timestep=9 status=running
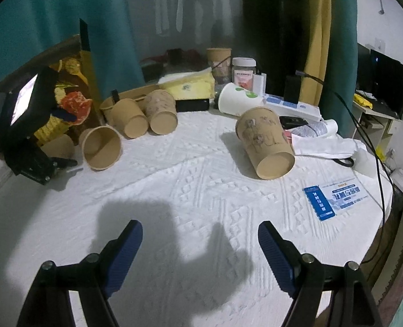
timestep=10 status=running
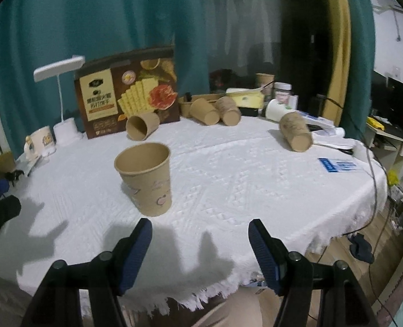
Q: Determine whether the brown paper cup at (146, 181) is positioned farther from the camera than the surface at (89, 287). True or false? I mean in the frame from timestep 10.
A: True.
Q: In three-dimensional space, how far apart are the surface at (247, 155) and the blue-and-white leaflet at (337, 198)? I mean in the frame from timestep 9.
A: About 15.6 centimeters.
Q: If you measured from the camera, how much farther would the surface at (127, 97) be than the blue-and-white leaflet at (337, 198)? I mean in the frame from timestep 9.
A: About 24.5 centimeters.
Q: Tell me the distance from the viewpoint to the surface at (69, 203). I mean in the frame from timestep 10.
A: About 25.4 centimeters.
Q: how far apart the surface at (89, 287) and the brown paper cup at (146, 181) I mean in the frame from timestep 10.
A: About 14.9 centimeters.
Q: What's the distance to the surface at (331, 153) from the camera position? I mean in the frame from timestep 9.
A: About 24.5 centimeters.
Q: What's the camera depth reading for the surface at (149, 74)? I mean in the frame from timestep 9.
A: About 76.5 centimeters.
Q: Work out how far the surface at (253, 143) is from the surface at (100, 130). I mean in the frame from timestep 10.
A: About 47.8 centimeters.
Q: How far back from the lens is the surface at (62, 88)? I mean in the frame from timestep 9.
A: About 27.0 centimeters.
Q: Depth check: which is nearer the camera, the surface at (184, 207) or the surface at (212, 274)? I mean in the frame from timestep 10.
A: The surface at (212, 274).
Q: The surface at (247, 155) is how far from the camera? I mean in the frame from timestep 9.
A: About 27.2 centimeters.
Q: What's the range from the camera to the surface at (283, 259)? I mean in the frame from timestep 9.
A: About 7.1 centimeters.
